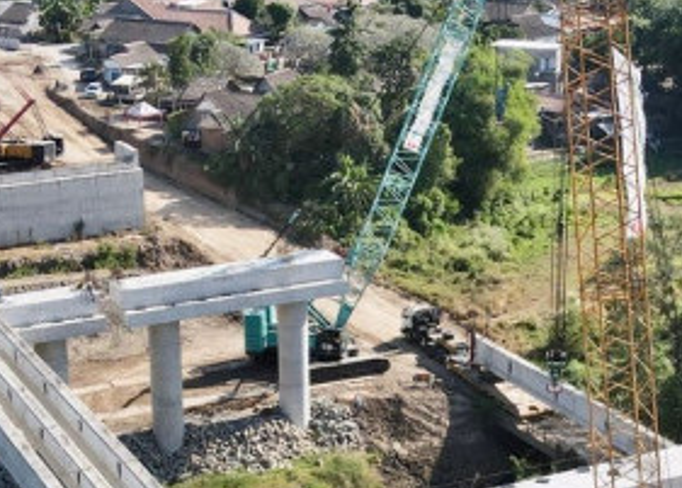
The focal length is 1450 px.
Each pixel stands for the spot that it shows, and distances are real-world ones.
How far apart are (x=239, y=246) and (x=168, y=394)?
72.3 feet

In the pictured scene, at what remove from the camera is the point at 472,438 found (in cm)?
5560

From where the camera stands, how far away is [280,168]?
79.7m

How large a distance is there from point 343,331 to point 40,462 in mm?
23190

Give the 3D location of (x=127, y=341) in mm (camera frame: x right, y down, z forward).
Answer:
(-9060, 4150, 62158)

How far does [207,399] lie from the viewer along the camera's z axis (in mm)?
57217

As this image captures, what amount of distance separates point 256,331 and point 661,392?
16444mm

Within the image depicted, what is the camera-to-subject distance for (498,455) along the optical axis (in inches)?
2168

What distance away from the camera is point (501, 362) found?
55397 mm

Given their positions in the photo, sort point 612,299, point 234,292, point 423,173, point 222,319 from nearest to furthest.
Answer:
1. point 612,299
2. point 234,292
3. point 222,319
4. point 423,173

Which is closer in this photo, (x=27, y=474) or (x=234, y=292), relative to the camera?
(x=27, y=474)

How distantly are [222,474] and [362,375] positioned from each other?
9.39 m

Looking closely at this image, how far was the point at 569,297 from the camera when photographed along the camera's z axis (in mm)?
68233

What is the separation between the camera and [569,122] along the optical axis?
1509 inches

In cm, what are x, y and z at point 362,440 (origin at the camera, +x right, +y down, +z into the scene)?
(83, 749, 5508)

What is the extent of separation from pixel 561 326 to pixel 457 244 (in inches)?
601

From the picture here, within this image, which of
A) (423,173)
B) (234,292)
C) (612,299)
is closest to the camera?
(612,299)

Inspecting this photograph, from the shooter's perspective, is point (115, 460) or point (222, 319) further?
point (222, 319)

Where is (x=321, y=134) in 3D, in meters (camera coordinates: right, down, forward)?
(-1.02, -5.84, 79.46)

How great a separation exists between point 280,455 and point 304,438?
59.2 inches

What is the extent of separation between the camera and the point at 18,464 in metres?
39.1

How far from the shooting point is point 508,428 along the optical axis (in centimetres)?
5513

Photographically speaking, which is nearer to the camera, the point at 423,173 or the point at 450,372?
the point at 450,372
